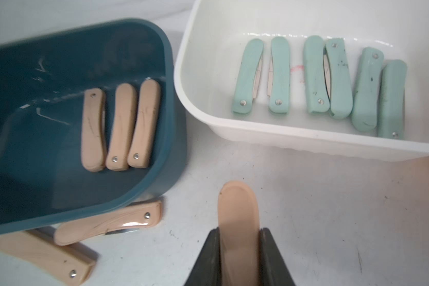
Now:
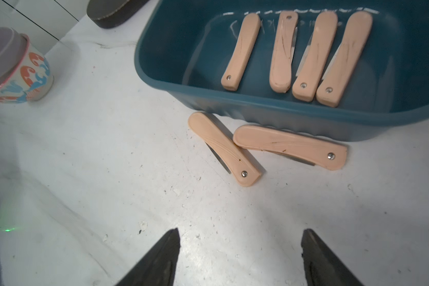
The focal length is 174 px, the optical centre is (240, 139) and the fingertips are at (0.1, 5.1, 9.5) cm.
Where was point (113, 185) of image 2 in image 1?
out of view
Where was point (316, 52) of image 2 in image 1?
[120, 124]
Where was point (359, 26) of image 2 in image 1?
[149, 92]
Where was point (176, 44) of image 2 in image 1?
out of view
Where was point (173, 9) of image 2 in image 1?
out of view
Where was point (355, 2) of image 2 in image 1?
[143, 72]
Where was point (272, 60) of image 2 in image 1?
[81, 143]
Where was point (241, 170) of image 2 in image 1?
[68, 271]
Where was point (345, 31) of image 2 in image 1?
[139, 99]
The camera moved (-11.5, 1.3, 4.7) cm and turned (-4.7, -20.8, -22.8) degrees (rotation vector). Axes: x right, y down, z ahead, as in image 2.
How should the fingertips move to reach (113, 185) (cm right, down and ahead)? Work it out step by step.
Same point in image 1: out of view, so can't triangulate
Estimated depth: about 20.4 cm
Right of the camera: about -14.9 cm
Down from the camera: about 5.1 cm
From the fingertips = (right, down, depth) - fingertips = (-14.9, 5.1, 20.4) - (0.1, 5.1, 9.5) = (-15.0, 0.0, 10.9) cm
Between the fingers? no
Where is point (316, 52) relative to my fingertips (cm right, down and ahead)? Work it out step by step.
Same point in image 1: (120, 124)
Lens distortion: small
Without the rotation = (120, 124) rotated by (4.7, 20.8, 22.8) degrees = (210, 85)
Shift in x = 210 - 316 = -106 px
Pixels from centre = 210 - 240 = -30 px
Depth = (focal length * move right - pixels from centre * move ahead) / shift = (174 * (-11.5) - (-30) * 4.7) / (-106) = (-2001 - (-141)) / (-106) = -1860 / (-106) = 17.5 cm
Right of the camera: about 7.7 cm
Down from the camera: about -8.2 cm
From the fingertips = (right, down, depth) - fingertips = (7.7, -8.2, 17.5) - (0.1, 5.1, 9.5) = (7.6, -13.3, 8.0) cm
Between the fingers? no
